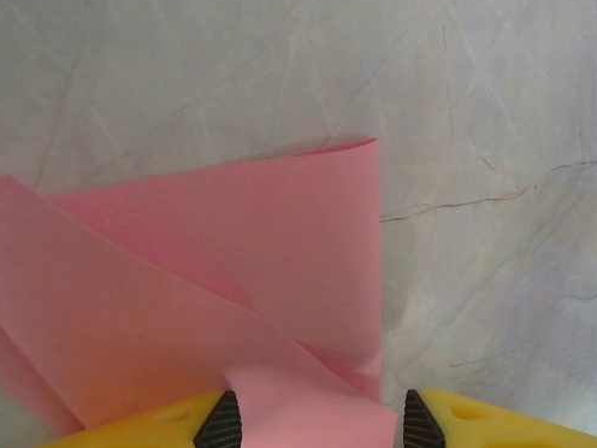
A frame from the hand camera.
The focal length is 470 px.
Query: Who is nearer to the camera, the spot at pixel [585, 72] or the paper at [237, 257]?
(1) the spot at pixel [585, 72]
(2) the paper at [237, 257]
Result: (2) the paper at [237, 257]
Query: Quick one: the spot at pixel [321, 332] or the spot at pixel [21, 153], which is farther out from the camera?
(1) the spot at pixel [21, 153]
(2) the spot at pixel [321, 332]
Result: (2) the spot at pixel [321, 332]
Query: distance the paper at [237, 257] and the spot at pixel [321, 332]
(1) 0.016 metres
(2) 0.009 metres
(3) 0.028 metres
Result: (3) 0.028 metres
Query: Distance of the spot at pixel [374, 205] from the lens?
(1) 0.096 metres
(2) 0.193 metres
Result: (1) 0.096 metres
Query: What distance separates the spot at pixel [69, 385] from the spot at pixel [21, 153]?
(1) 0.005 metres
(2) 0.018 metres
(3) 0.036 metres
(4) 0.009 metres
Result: (3) 0.036 metres
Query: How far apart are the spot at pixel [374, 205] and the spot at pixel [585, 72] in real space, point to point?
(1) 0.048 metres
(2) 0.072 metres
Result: (2) 0.072 metres
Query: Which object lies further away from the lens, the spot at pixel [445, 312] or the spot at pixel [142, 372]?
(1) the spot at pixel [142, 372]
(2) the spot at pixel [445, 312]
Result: (2) the spot at pixel [445, 312]
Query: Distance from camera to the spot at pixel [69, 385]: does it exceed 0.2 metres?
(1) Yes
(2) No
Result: (2) No
